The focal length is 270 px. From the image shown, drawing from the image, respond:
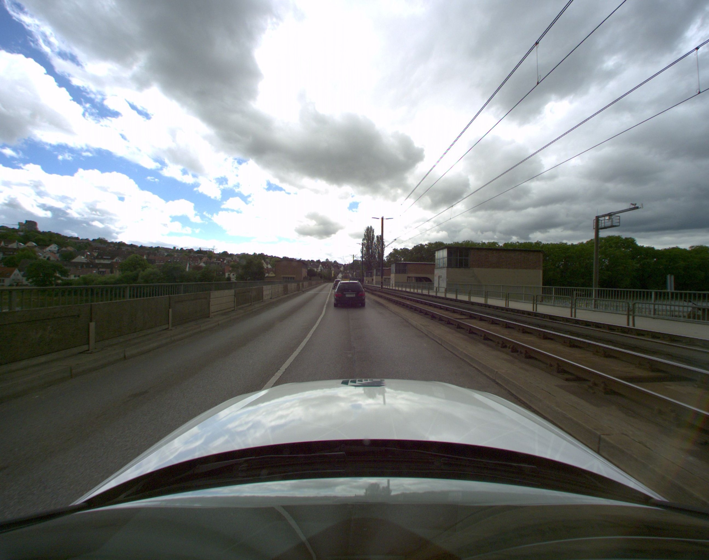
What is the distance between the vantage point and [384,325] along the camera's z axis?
882 cm

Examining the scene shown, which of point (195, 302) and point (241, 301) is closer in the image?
point (195, 302)

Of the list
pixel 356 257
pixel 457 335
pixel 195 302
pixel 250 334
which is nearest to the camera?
pixel 457 335

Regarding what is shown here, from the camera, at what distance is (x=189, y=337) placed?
283 inches

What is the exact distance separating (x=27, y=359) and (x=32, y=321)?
56cm

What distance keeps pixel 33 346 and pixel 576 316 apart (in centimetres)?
1616

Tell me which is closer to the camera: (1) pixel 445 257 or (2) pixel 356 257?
(1) pixel 445 257

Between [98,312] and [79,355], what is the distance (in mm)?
802

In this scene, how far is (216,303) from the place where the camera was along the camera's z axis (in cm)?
976

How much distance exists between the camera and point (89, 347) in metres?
4.99

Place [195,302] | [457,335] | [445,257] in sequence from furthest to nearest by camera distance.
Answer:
1. [445,257]
2. [195,302]
3. [457,335]

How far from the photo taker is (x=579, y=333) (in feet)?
20.8

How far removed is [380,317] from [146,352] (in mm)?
7271

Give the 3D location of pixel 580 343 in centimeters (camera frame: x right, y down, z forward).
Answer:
(466, 135, 558)

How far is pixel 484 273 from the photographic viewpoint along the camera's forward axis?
1253 inches

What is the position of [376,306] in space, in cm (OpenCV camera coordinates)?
(96, 155, 1471)

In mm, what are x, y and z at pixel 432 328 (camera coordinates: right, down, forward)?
(2009, 1372, 7358)

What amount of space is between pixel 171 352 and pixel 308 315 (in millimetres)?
5921

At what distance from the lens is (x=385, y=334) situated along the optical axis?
7.38m

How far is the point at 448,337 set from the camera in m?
6.26

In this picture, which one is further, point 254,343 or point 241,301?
point 241,301

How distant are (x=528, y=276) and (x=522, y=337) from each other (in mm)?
30815

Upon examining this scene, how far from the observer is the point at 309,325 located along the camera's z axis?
29.3ft
